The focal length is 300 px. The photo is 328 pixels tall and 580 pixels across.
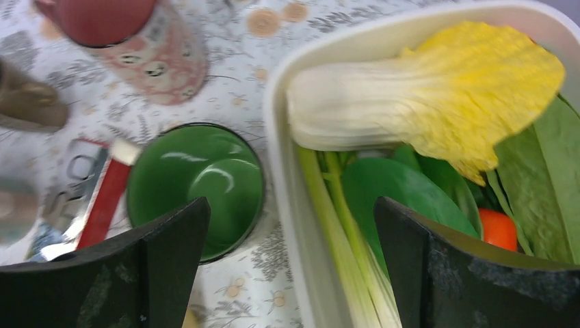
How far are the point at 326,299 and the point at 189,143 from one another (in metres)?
0.17

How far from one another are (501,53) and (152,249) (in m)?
0.27

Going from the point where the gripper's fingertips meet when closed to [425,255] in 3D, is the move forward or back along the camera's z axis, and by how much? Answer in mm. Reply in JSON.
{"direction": "back", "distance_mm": 56}

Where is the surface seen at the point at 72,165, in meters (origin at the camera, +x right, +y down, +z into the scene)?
(-0.216, -0.002, 0.287)

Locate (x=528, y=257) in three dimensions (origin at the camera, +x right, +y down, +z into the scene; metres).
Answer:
(0.060, 0.023, 0.075)

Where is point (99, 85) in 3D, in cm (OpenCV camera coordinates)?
(-23.0, -9.8, 34.9)

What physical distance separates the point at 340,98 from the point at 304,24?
0.553ft

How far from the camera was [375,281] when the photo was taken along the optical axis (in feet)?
0.84

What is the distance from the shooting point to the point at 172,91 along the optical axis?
307mm

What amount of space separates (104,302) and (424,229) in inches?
3.66

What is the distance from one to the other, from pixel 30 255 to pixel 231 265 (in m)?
0.19

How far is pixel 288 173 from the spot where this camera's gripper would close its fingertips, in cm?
11.0

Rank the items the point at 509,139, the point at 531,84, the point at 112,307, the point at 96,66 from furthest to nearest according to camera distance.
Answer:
the point at 96,66, the point at 509,139, the point at 531,84, the point at 112,307

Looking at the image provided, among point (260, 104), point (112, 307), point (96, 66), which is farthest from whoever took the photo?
point (96, 66)

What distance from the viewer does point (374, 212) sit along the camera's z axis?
0.510 ft

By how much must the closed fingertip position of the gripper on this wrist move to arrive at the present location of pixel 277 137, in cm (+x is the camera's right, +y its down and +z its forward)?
(-1.2, -4.3, 9.0)

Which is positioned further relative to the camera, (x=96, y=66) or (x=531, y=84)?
(x=96, y=66)

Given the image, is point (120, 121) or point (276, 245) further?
point (120, 121)

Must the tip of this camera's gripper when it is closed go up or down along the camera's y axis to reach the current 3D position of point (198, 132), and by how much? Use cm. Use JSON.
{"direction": "up", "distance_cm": 4.4}

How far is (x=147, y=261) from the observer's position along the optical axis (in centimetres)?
8.9

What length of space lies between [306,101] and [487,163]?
16.8cm

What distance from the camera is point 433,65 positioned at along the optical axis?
0.23m

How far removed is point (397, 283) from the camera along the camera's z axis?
120 mm

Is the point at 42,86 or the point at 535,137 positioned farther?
the point at 42,86

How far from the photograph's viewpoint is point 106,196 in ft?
0.97

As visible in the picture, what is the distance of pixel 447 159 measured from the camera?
0.24m

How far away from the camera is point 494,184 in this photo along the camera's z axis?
262 millimetres
